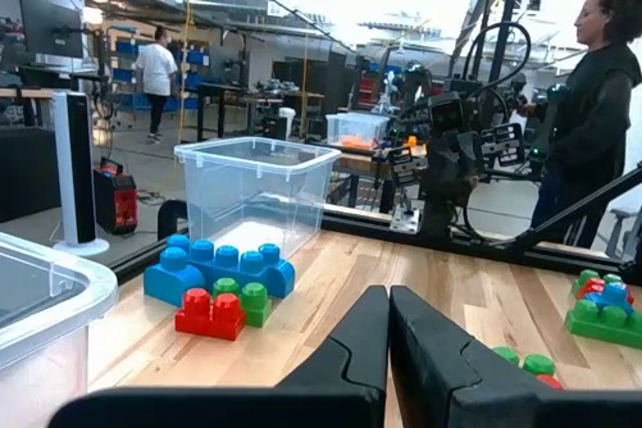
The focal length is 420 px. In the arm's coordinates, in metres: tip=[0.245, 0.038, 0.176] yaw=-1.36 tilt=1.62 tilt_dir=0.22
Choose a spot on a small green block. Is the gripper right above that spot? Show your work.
Small green block: at (538, 364)
Spot straight below the gripper: below the picture
Offset right in the picture ≈ 0.174 m
Offset up in the picture ≈ 0.227 m
Picture right, in the arm's axes = (cos(yaw), sin(yaw)) = (cos(-1.36), sin(-1.36)) = (0.209, -0.978)
Picture up, in the arm's axes = (-sin(yaw), cos(yaw)) = (0.978, 0.209)
Move = offset right × picture right + offset up × picture up = 0.174 × (0.209, -0.978) + 0.227 × (0.978, 0.209) = (0.258, -0.123) m
Target = tip + move = (0.245, 0.038) + (0.258, -0.123) = (0.503, -0.085) m
Distance to move = √(0.258² + (-0.123)²) = 0.286 m
Lined up (within 0.02 m)? 0.286 ≥ 0.02, so no
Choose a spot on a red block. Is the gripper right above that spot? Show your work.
Red block: at (203, 319)
Spot straight below the gripper: below the picture
Offset right in the picture ≈ -0.144 m
Offset up in the picture ≈ 0.268 m
Picture right, in the arm's axes = (cos(yaw), sin(yaw)) = (cos(-1.36), sin(-1.36)) = (0.209, -0.978)
Picture up, in the arm's axes = (-sin(yaw), cos(yaw)) = (0.978, 0.209)
Move = offset right × picture right + offset up × picture up = -0.144 × (0.209, -0.978) + 0.268 × (0.978, 0.209) = (0.232, 0.197) m
Target = tip + move = (0.245, 0.038) + (0.232, 0.197) = (0.477, 0.235) m
Distance to move = √(0.232² + 0.197²) = 0.304 m
Lined up (within 0.02 m)? 0.304 ≥ 0.02, so no
